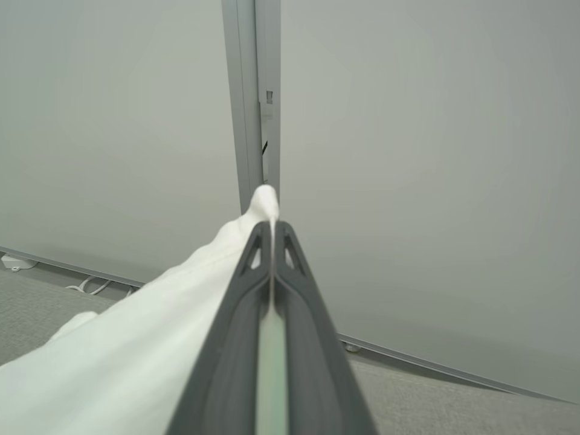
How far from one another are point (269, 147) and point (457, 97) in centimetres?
22.5

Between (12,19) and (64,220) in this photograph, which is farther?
(64,220)

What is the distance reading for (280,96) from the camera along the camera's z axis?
362mm

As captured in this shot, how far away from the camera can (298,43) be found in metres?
0.329

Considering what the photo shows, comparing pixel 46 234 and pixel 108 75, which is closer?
pixel 108 75

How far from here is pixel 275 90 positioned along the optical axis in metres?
0.361

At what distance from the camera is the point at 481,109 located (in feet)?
1.064

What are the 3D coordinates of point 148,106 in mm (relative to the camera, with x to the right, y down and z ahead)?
(-199, -156, 403)

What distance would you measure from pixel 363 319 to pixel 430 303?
0.377ft

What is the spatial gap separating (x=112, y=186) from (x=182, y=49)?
0.267m

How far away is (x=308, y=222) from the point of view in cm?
44.8

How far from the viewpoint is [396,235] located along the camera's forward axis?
1.395 ft

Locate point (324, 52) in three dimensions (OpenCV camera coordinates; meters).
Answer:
(0.038, -0.185, 0.329)

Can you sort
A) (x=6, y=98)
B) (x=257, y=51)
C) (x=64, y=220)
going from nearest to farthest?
(x=257, y=51) → (x=6, y=98) → (x=64, y=220)

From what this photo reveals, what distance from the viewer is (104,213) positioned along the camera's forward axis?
52.4 cm

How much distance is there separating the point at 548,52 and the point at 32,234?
2.945 ft

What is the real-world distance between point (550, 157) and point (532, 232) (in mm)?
99

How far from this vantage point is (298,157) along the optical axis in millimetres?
399

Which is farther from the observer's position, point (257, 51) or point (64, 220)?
point (64, 220)

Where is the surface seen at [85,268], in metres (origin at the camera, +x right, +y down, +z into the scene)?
(-0.449, 0.112, 0.624)

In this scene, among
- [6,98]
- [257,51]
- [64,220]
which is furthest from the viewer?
[64,220]

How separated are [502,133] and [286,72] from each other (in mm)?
252

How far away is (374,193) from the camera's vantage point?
40.1 centimetres
